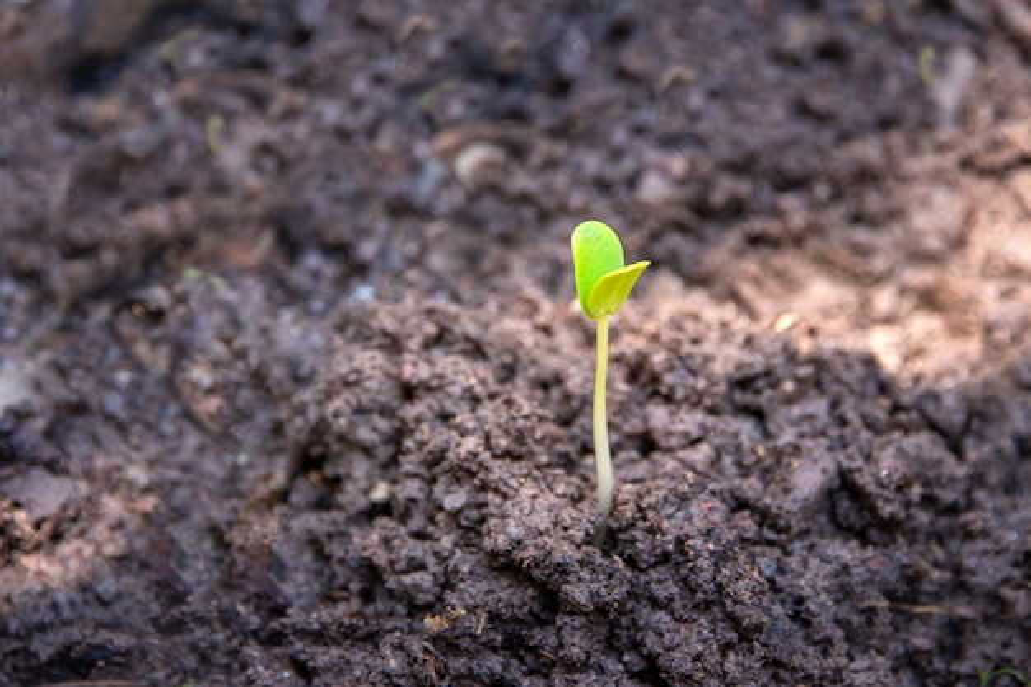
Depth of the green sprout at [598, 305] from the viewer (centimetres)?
29.1
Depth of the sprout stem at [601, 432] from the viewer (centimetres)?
30.5
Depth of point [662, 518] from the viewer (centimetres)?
31.1
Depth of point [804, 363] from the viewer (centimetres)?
35.1
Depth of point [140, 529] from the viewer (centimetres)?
34.0
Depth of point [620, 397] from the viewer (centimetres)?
34.2
